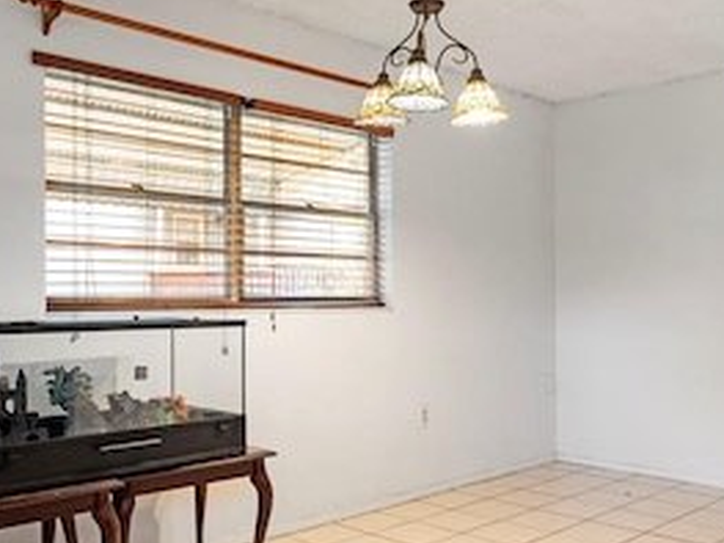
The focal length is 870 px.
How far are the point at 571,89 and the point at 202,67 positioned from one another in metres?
2.70

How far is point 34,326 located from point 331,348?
1820mm

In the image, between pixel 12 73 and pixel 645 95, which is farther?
pixel 645 95

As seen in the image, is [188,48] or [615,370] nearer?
[188,48]

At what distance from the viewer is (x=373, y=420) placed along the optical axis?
466cm

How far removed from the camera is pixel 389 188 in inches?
188

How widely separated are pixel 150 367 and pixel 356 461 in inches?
59.4

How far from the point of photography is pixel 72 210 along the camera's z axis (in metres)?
3.52

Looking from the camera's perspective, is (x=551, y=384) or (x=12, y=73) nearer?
(x=12, y=73)

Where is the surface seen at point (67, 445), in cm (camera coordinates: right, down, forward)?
(-94, 56, 277)

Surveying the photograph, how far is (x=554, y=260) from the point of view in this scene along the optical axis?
6002 millimetres

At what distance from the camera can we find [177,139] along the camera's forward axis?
389 cm

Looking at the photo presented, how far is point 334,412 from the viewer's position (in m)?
4.45

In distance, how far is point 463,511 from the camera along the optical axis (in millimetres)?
4637

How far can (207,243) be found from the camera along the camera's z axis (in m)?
3.99

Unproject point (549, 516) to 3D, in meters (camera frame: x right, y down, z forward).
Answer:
(0.98, 1.29, 4.52)

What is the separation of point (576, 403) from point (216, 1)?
3.56 m

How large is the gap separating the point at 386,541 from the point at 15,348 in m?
2.03

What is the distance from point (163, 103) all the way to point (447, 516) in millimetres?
2508

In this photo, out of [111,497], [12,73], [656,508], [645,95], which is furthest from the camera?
[645,95]

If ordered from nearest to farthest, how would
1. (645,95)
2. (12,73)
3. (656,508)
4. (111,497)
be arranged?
(111,497) < (12,73) < (656,508) < (645,95)

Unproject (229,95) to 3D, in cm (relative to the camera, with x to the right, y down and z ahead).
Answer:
(-61, -81, 405)

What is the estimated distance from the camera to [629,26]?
4381 mm
